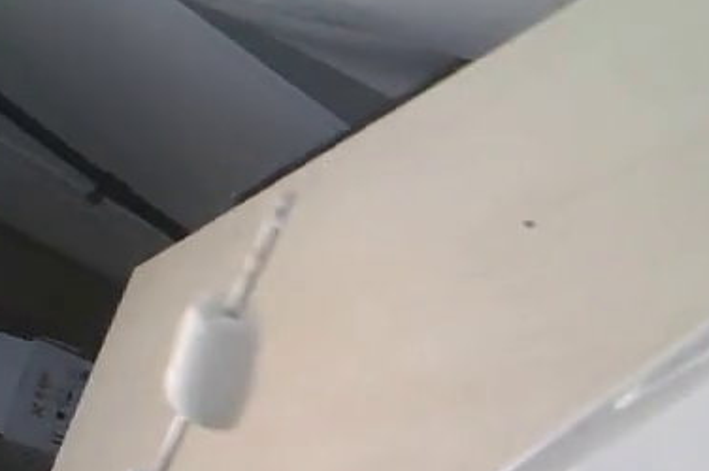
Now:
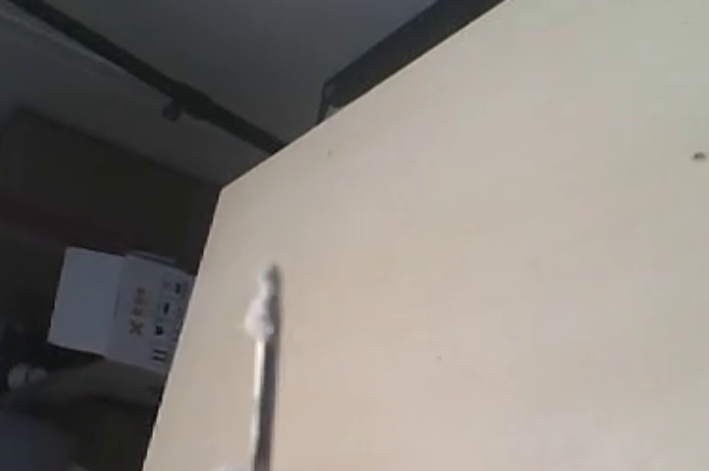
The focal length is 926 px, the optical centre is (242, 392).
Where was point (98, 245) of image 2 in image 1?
[8, 332]
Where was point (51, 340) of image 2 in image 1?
out of view
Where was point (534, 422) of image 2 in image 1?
[387, 436]
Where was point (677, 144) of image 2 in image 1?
[515, 216]
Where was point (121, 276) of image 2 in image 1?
[28, 360]
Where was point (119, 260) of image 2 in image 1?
[28, 346]
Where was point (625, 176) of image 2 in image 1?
[470, 239]
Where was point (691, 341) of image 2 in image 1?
[511, 360]
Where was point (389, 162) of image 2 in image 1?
[284, 239]
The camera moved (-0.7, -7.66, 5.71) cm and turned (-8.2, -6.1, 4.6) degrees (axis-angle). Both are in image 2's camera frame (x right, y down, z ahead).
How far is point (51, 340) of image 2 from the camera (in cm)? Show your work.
Same point in image 1: out of view, so can't triangulate
Depth ~ 173.1 cm
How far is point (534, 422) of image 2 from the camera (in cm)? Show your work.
Same point in image 1: (387, 436)
Lens distortion: small
With the camera's turn undone = (387, 436) rotated by (8.2, 6.1, -4.6) degrees = (489, 286)
Parallax in y = 286 - 422 = -136 px
Pixels from centre = 286 - 392 = -106 px
Depth = (focal length * move down - pixels from centre * move ahead) / parallax = (926 * (-7.66) - (-106) * 5.71) / (-136) = (-7093.16 - (-605.26)) / (-136) = -6487.9 / (-136) = 47.7 cm
